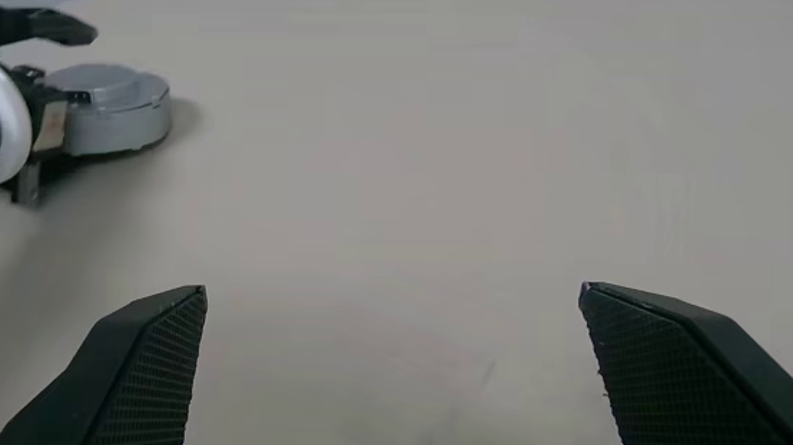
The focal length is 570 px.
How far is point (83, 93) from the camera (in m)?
0.315
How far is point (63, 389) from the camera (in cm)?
6.5
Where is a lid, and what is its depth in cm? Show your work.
Location: (112, 98)
Edge pixels: (67, 112), (171, 100)
Apparent span = √((171 - 67)² + (112 - 100)²) = 105 px
Physical span ≈ 5.9 cm
Distance = focal length × physical span / apparent span = 570 × 5.9 / 105 = 32.0 cm
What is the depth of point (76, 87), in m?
0.317
